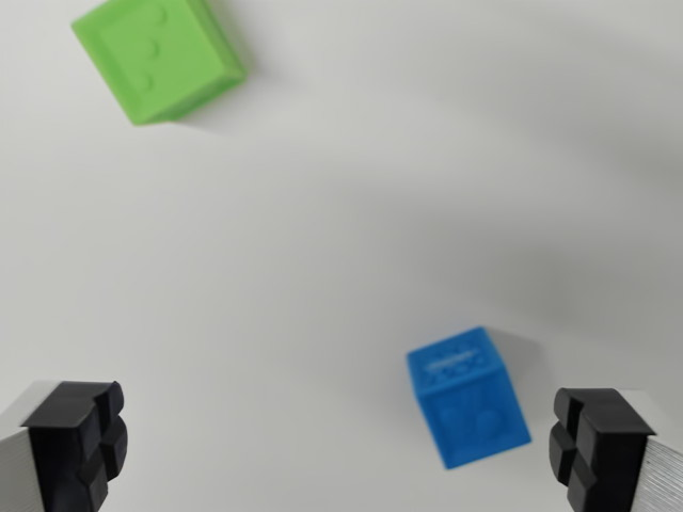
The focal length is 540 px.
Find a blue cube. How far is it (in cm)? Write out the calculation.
Position in the image: (461, 381)
Endpoints: (445, 339), (487, 455)
Size in the image = sqrt((487 - 445)^2 + (455 - 339)^2) = 123 px
True size ≈ 7.2 cm
Distance = focal length * true size / size in the image = 540 * 7.2 / 123 = 31.6 cm
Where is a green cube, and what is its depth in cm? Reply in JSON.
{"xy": [162, 53], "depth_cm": 25.8}
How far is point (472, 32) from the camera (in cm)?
30.0
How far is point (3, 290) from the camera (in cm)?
34.4
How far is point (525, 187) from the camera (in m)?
0.323
